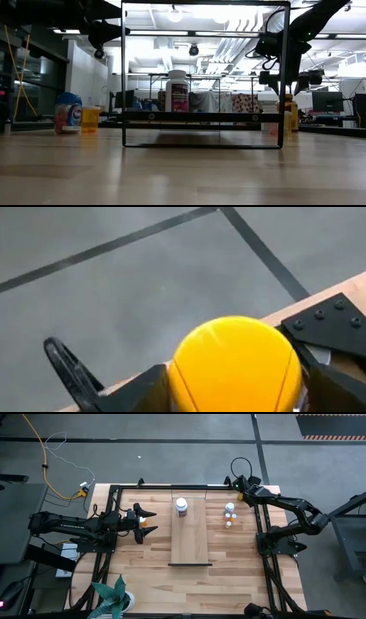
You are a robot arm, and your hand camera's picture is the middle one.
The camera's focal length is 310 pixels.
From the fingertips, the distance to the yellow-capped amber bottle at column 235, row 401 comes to 1.4cm.
